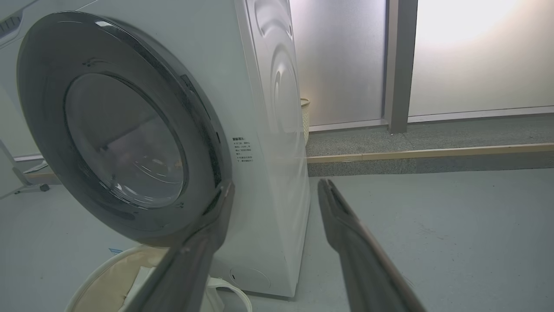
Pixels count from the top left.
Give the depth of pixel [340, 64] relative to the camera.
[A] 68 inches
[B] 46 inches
B
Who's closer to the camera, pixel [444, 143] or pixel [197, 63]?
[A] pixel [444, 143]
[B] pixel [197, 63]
B
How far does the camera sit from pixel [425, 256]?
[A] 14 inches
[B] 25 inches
B
